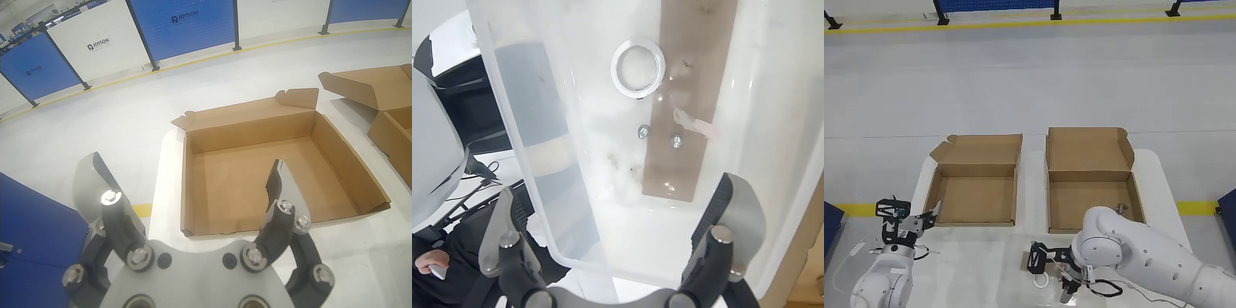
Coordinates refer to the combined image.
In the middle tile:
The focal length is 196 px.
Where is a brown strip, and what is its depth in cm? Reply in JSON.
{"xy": [691, 91], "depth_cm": 18.1}
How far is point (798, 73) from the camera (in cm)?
15.4
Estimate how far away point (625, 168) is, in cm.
23.9
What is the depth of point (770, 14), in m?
0.141
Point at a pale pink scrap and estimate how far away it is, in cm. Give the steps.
Position in the image: (700, 124)
Opposite edges: (673, 114), (717, 135)
Apparent size = sqrt((717 - 673)^2 + (135 - 114)^2) = 49 px
Real size ≈ 4.8 cm
Depth = focal length * real size / apparent size = 196 * 4.8 / 49 = 19.2 cm
